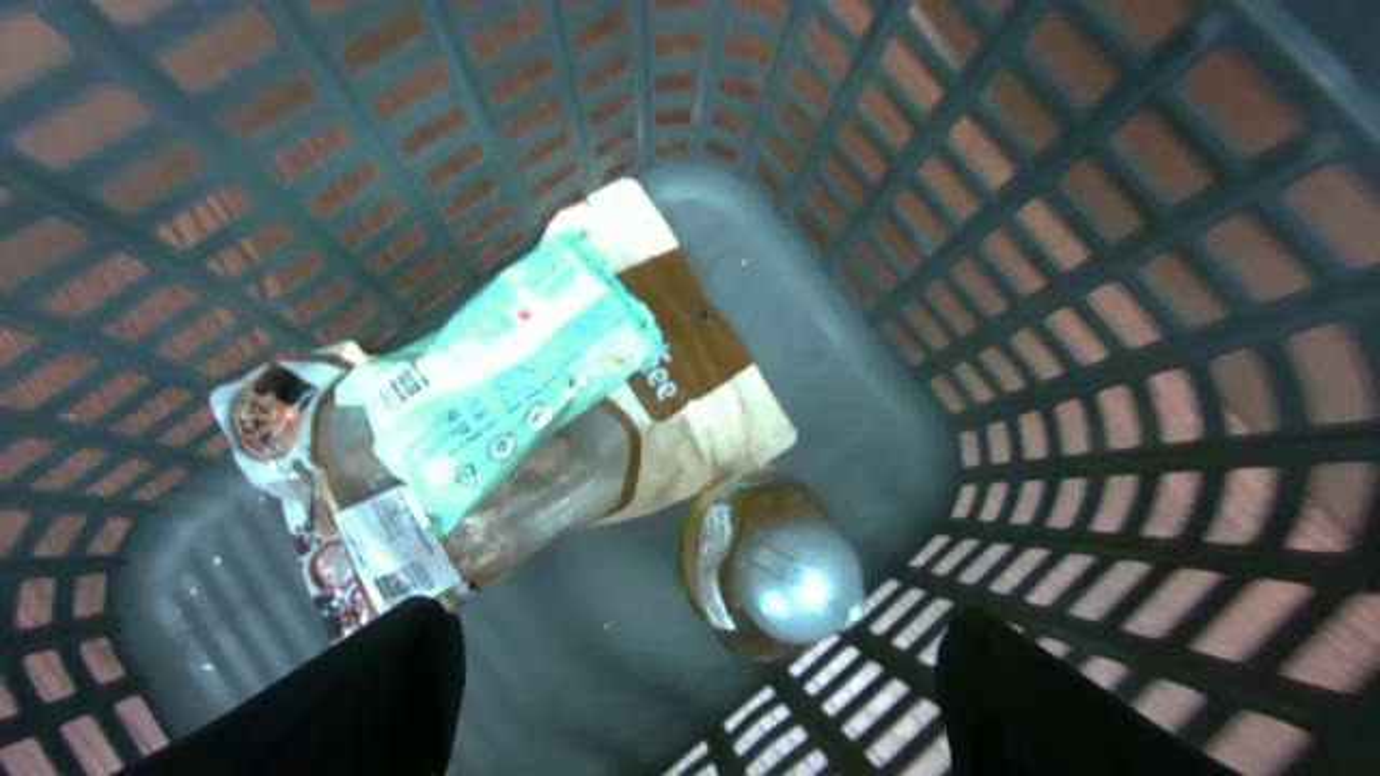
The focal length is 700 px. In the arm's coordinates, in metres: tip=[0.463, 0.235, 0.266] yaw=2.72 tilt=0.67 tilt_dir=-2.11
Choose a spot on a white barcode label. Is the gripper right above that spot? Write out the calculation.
White barcode label: pixel (399, 559)
Spot straight below the gripper: (641, 566)
Gap right in the image: about -0.100 m
Gap up in the image: about 0.003 m
Image right, in the arm's axes = (cos(yaw), sin(yaw)) = (cos(2.72), sin(2.72)) = (-0.912, 0.409)
Image up, in the arm's axes = (-sin(yaw), cos(yaw)) = (-0.409, -0.912)
Move = gap right * image right + gap up * image up = -0.100 * (-0.912, 0.409) + 0.003 * (-0.409, -0.912) = (0.090, -0.044) m
New position = tip + move = (0.463, 0.235) + (0.090, -0.044) = (0.553, 0.191) m
Distance to move = sqrt(0.090^2 + (-0.044)^2) = 0.100 m
Lined up (within 0.02 m)? 0.100 >= 0.02, so no
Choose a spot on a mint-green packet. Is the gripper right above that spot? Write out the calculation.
Mint-green packet: pixel (553, 335)
Spot straight below the gripper: (641, 566)
Gap right in the image: about -0.040 m
Gap up in the image: about 0.094 m
Image right, in the arm's axes = (cos(yaw), sin(yaw)) = (cos(2.72), sin(2.72)) = (-0.912, 0.409)
Image up, in the arm's axes = (-sin(yaw), cos(yaw)) = (-0.409, -0.912)
Move = gap right * image right + gap up * image up = -0.040 * (-0.912, 0.409) + 0.094 * (-0.409, -0.912) = (-0.002, -0.102) m
New position = tip + move = (0.463, 0.235) + (-0.002, -0.102) = (0.461, 0.133) m
Distance to move = sqrt((-0.002)^2 + (-0.102)^2) = 0.102 m
Lined up (within 0.02 m)? 0.102 >= 0.02, so no
